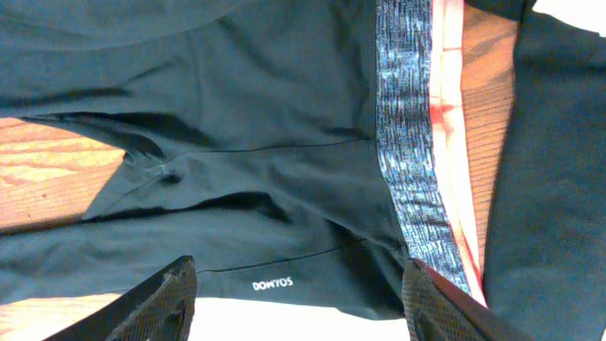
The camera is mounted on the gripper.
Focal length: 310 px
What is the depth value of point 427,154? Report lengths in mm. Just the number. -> 232
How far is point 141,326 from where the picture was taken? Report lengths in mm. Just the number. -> 65
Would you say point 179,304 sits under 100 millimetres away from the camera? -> Yes.
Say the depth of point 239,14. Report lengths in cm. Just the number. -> 24.0
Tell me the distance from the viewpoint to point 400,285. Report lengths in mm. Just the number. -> 262
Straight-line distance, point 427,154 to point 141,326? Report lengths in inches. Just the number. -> 8.5
